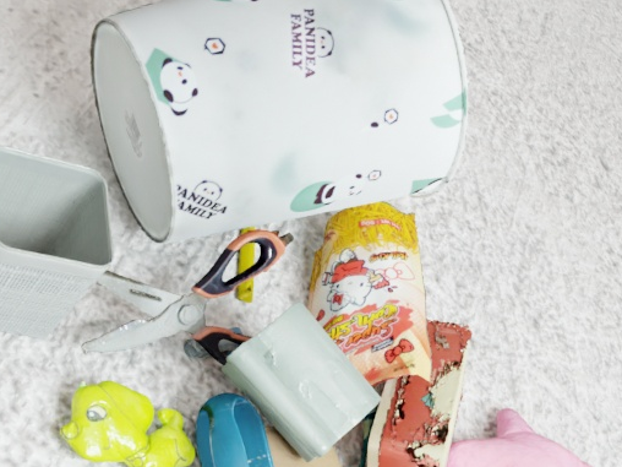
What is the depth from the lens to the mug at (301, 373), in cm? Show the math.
Opposite edges: (257, 333), (344, 436)
Actual size parallel to the image plane ≈ 10.5 cm
Size in the image = sqrt((344 - 257)^2 + (436 - 333)^2) = 135 px
Focal length ≈ 1120 px
Depth = focal length * actual size / size in the image = 1120 * 10.5 / 135 = 87.1 cm
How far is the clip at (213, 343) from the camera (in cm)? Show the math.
Opposite edges: (184, 348), (249, 337)
Actual size parallel to the image plane ≈ 5.5 cm
Size in the image = sqrt((249 - 184)^2 + (348 - 337)^2) = 66 px
Depth = focal length * actual size / size in the image = 1120 * 5.5 / 66 = 93.3 cm
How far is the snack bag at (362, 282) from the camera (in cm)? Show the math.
Opposite edges: (357, 206), (377, 384)
Actual size parallel to the image plane ≈ 15.9 cm
Size in the image = sqrt((377 - 357)^2 + (384 - 206)^2) = 179 px
Depth = focal length * actual size / size in the image = 1120 * 15.9 / 179 = 99.5 cm
